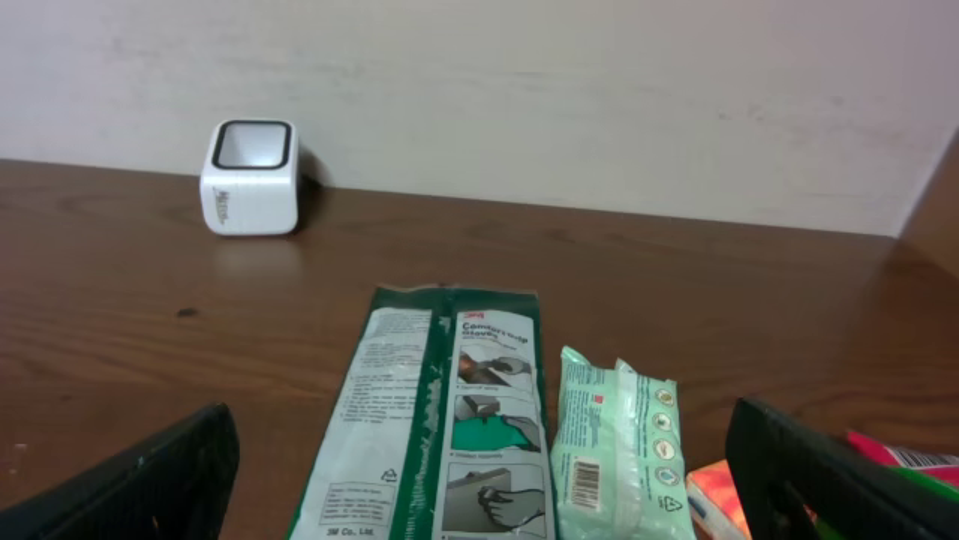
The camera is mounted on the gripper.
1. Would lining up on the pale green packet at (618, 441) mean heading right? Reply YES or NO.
YES
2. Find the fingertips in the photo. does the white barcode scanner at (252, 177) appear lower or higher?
higher
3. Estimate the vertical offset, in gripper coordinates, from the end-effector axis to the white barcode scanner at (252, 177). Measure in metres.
down: 0.042 m
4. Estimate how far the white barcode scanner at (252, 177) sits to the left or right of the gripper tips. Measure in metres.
left: 0.213 m
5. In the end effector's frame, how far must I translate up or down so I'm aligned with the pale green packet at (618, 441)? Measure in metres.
down: 0.140 m
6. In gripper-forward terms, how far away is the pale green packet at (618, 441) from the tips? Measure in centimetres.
14.5 cm
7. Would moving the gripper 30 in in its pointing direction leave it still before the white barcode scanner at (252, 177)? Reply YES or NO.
NO
